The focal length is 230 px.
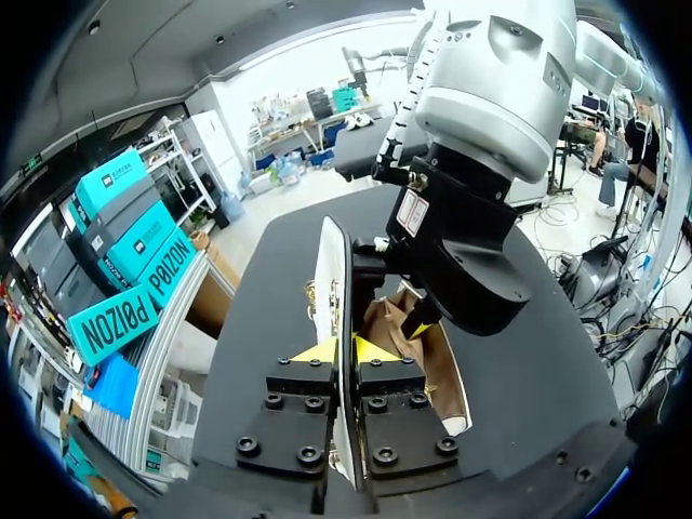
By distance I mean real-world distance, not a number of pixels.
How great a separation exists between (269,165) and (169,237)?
3.808 metres

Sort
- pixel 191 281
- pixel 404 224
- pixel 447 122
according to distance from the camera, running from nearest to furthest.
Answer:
pixel 447 122 < pixel 404 224 < pixel 191 281

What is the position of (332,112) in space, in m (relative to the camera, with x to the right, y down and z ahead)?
(-0.265, -2.929, 3.983)

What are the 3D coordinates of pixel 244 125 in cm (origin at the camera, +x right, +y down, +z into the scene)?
(-233.5, -305.0, 431.0)

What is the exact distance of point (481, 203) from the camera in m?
0.112

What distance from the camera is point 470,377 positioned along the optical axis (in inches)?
9.48

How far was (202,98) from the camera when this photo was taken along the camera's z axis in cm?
341.4

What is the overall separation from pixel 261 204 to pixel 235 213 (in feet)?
1.521

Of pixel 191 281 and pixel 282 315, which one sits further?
pixel 191 281

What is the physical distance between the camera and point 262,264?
60.4cm

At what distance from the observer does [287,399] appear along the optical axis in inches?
2.77

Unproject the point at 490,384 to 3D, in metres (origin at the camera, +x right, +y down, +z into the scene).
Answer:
(0.190, 0.167, 0.222)

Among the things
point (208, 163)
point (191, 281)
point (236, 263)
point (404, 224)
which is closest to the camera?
point (404, 224)

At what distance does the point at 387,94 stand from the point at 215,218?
400.6 centimetres

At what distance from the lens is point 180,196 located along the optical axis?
2.644m

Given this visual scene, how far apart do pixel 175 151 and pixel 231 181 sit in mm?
1320

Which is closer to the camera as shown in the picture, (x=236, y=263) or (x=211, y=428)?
(x=211, y=428)

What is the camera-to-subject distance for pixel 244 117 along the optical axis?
4.230 meters

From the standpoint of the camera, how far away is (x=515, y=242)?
0.375 m

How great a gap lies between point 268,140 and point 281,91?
123.9cm

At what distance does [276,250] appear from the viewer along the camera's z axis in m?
0.636

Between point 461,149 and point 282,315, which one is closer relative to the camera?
point 461,149

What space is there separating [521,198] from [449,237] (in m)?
2.080
